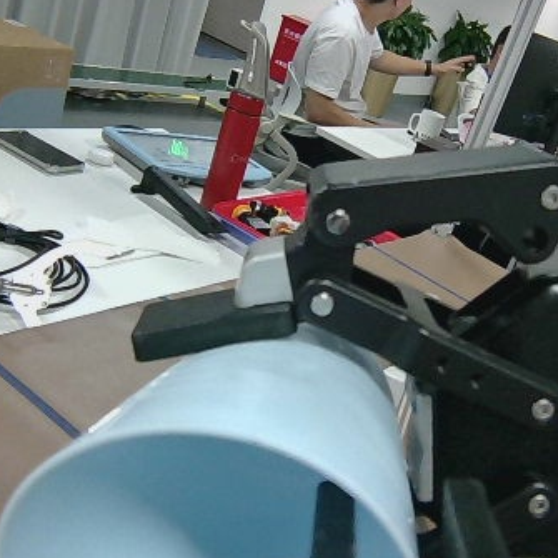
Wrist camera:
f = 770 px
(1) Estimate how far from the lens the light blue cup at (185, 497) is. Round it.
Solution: ~0.18m
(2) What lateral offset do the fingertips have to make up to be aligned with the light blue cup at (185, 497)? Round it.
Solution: Left by 0.05m
